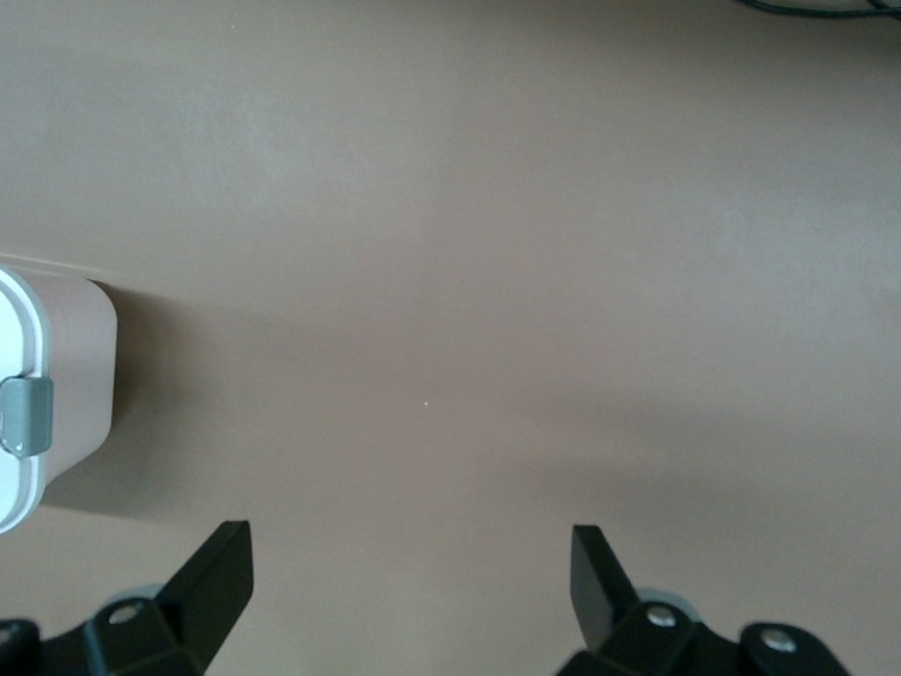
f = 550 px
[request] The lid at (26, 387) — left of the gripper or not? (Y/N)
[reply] Y
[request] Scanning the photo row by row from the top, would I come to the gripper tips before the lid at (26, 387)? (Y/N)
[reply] N
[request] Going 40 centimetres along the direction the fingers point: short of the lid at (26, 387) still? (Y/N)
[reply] N
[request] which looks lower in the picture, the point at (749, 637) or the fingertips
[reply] the point at (749, 637)
